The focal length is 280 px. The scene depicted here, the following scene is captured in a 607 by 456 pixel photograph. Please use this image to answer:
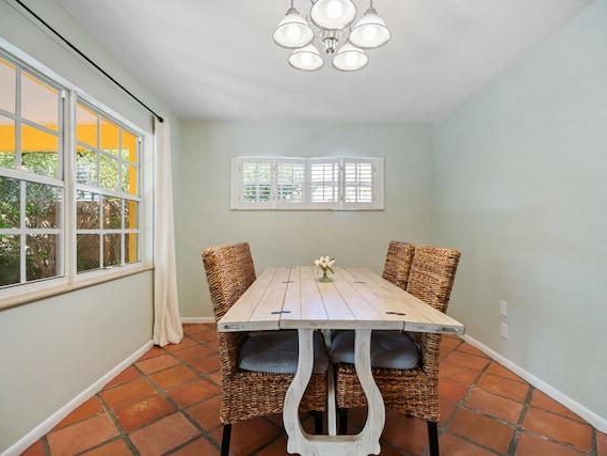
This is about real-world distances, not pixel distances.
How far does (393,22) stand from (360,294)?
1665mm

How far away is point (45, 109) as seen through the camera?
1702 millimetres

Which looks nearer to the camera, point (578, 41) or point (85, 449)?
point (85, 449)

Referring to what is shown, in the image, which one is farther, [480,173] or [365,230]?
[365,230]

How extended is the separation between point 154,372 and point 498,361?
2786mm

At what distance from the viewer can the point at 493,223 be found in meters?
2.47

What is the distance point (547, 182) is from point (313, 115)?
7.21ft

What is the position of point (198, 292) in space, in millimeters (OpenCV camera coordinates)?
(-1221, 746, 3254)

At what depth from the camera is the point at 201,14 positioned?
5.38ft

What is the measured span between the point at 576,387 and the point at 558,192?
1.22 m

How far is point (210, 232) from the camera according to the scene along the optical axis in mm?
3290

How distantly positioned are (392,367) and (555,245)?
1501mm

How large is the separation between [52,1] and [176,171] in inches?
67.5

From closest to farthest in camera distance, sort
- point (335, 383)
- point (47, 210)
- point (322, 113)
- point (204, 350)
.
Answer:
point (335, 383) → point (47, 210) → point (204, 350) → point (322, 113)

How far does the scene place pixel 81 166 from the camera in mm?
1914

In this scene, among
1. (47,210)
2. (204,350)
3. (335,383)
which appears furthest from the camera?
(204,350)

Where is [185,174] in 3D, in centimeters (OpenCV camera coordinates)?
(-139, -63, 327)

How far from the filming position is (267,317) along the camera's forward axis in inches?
45.5

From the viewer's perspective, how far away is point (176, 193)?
10.3 ft

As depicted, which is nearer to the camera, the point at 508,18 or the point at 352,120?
the point at 508,18

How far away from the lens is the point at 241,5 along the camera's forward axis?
159cm

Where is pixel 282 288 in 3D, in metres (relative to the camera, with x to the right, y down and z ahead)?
(-0.13, 0.37, 1.72)

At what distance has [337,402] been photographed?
1.33 meters
